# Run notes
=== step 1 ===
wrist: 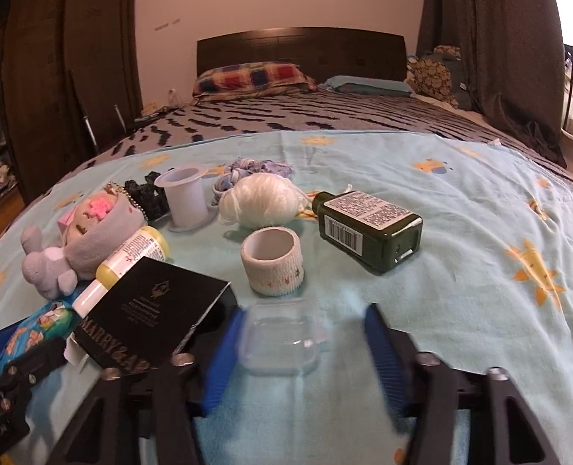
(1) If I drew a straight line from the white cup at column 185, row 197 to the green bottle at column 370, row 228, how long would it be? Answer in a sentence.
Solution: The direct distance between the white cup at column 185, row 197 and the green bottle at column 370, row 228 works out to 14.5 centimetres.
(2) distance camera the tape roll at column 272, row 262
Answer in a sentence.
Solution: The tape roll at column 272, row 262 is at a depth of 12.5 centimetres.
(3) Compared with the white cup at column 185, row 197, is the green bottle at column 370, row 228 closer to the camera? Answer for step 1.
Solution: yep
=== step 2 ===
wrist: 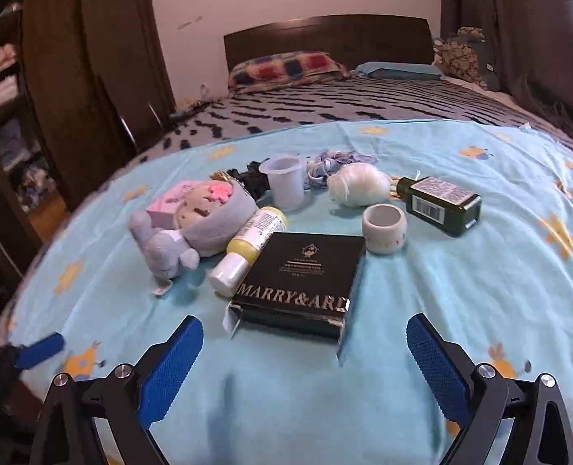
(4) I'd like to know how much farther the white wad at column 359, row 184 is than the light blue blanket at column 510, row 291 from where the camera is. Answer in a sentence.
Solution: The depth of the white wad at column 359, row 184 minus the depth of the light blue blanket at column 510, row 291 comes out to 9.3 centimetres.
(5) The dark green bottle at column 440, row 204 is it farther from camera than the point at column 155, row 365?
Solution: yep
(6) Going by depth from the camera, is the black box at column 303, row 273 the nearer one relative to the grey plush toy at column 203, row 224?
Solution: yep
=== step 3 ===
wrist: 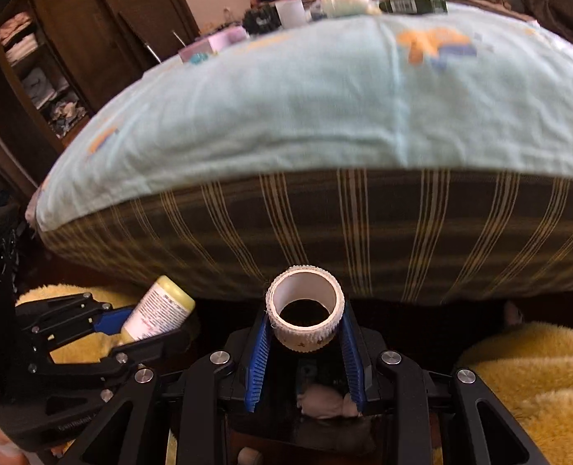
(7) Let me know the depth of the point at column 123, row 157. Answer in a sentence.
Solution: The camera is separated from the point at column 123, row 157 by 16.2 centimetres.
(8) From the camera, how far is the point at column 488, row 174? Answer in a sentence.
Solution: The point at column 488, row 174 appears at a camera distance of 8.6 centimetres.
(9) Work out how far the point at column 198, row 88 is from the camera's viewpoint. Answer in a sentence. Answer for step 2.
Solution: The range from the camera to the point at column 198, row 88 is 168.2 centimetres.
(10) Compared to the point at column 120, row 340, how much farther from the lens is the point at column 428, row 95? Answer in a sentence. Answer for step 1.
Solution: The depth of the point at column 428, row 95 minus the depth of the point at column 120, row 340 comes out to 123.0 centimetres.
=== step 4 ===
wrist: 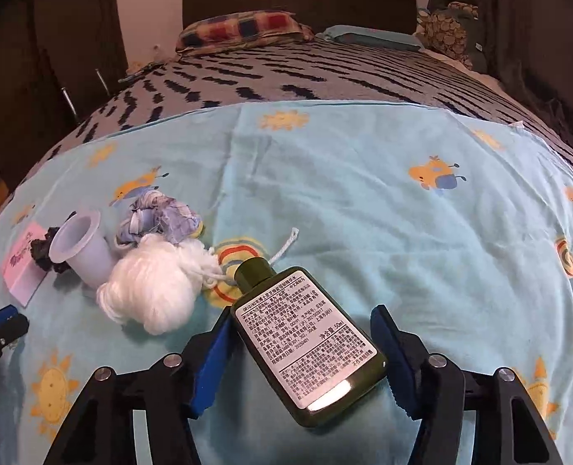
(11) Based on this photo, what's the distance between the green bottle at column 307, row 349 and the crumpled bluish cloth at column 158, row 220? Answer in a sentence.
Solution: The straight-line distance between the green bottle at column 307, row 349 and the crumpled bluish cloth at column 158, row 220 is 11.2 centimetres.
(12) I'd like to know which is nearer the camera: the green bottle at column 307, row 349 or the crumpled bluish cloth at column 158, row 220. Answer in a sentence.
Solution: Between the green bottle at column 307, row 349 and the crumpled bluish cloth at column 158, row 220, the one closer to the camera is the green bottle.
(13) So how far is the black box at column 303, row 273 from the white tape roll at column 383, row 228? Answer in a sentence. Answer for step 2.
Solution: As the crow flies, the black box at column 303, row 273 to the white tape roll at column 383, row 228 is 6.5 centimetres.
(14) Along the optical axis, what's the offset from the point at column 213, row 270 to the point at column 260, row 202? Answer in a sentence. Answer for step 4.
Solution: The distance from the camera to the point at column 260, row 202 exceeds that to the point at column 213, row 270 by 4.4 centimetres.
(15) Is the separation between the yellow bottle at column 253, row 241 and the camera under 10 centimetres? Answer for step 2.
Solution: nope
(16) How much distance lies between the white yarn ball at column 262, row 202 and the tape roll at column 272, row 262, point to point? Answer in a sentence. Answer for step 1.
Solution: distance from the white yarn ball at column 262, row 202 to the tape roll at column 272, row 262 is roughly 5.6 centimetres
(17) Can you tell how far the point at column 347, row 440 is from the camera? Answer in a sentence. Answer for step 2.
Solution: The point at column 347, row 440 has a depth from the camera of 8.8 centimetres.
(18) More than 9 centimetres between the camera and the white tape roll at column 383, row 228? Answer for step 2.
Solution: yep
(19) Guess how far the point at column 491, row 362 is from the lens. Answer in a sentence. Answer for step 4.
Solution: The camera depth at the point at column 491, row 362 is 8.1 centimetres.
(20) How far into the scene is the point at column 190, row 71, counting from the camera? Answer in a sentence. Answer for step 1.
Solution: The camera is separated from the point at column 190, row 71 by 149.4 centimetres.
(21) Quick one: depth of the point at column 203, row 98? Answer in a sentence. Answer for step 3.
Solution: Measured from the camera, the point at column 203, row 98 is 13.7 centimetres away.
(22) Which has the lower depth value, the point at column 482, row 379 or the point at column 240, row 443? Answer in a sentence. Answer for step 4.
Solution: When the point at column 482, row 379 and the point at column 240, row 443 are compared by distance to the camera, the closer is the point at column 482, row 379.
